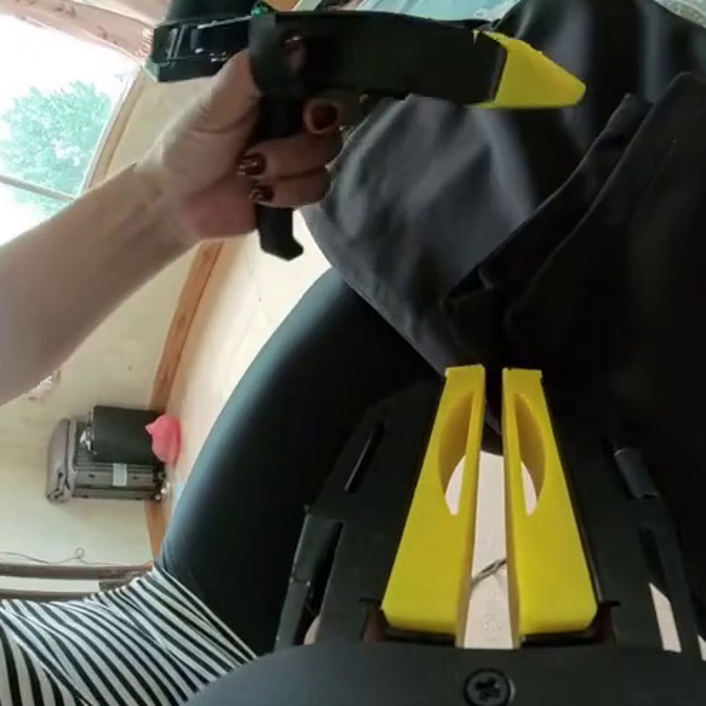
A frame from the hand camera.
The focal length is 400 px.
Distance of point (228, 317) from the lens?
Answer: About 286.7 cm.
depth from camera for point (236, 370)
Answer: About 253.5 cm.
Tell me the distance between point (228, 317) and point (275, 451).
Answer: About 267.2 cm.
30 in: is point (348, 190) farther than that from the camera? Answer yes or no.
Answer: No.
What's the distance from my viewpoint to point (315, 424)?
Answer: About 34.5 cm.
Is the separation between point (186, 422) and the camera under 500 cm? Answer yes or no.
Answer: Yes.
